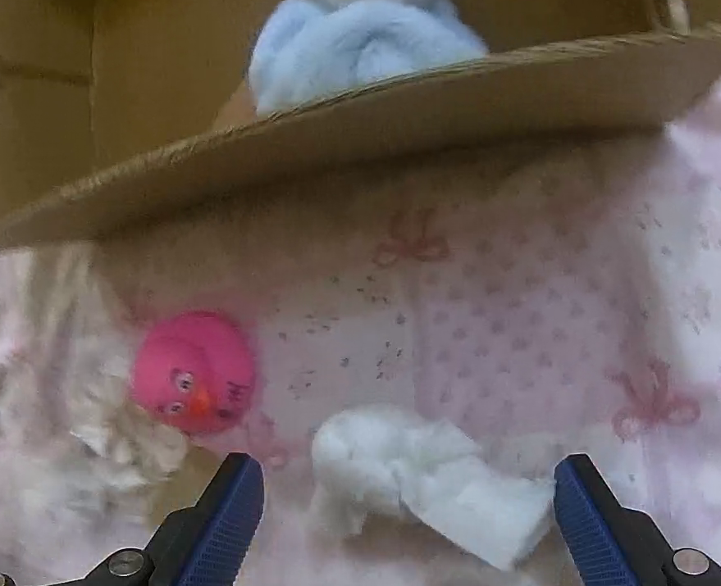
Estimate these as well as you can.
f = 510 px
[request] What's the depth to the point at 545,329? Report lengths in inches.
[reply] 5.6 inches
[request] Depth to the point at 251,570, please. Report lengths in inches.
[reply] 6.7 inches
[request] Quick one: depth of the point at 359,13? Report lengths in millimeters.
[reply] 120 millimeters
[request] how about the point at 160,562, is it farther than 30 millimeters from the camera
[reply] yes
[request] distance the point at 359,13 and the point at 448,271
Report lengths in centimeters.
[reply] 8.5 centimeters
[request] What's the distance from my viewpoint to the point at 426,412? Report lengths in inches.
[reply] 6.1 inches
